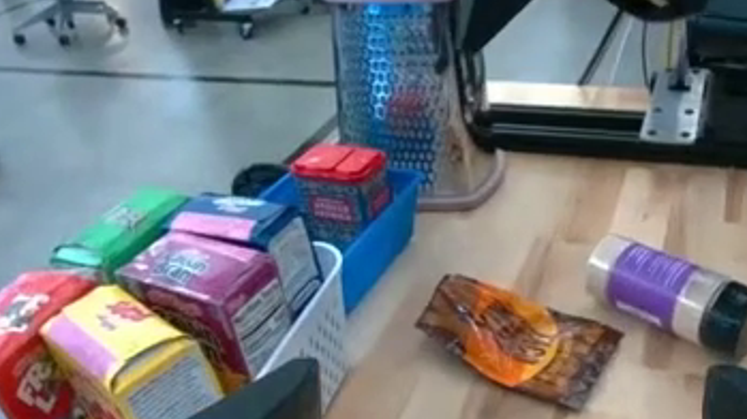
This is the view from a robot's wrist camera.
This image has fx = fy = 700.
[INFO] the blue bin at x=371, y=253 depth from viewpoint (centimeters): 51.5
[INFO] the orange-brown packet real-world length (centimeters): 11.9
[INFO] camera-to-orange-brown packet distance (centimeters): 45.0
